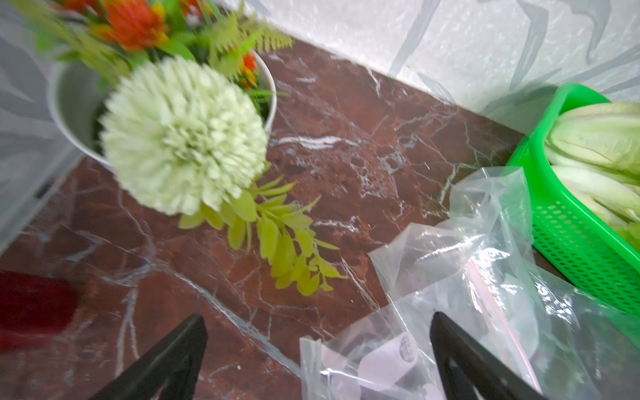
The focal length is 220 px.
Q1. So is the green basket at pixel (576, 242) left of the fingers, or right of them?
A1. right

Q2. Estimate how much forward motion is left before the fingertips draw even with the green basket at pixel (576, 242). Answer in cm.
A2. Roughly 15.3 centimetres.

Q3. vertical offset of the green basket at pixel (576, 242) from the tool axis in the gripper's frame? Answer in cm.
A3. 7.6 centimetres down.

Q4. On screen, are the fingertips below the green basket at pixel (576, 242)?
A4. Yes.

